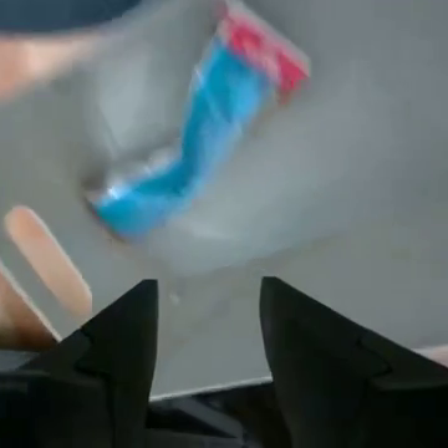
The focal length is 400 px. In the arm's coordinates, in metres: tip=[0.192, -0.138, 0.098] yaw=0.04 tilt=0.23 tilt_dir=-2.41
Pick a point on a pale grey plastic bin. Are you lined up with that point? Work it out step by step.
Pale grey plastic bin: pixel (421, 187)
Going straight down, the gripper lands at: (232, 169)
Error right in the image ~ 0.086 m
Error up in the image ~ -0.002 m
Image right, in the arm's axes = (cos(yaw), sin(yaw)) = (cos(0.04), sin(0.04)) = (0.999, 0.040)
Image up, in the arm's axes = (-sin(yaw), cos(yaw)) = (-0.040, 0.999)
Move = error right * image right + error up * image up = 0.086 * (0.999, 0.040) + (-0.002) * (-0.040, 0.999) = (0.086, 0.001) m
Target = tip + move = (0.192, -0.138) + (0.086, 0.001) = (0.278, -0.137) m
Distance to move = sqrt(0.086**2 + 0.001**2) = 0.086 m
Lined up (within 0.02 m)? 0.086 >= 0.02, so no
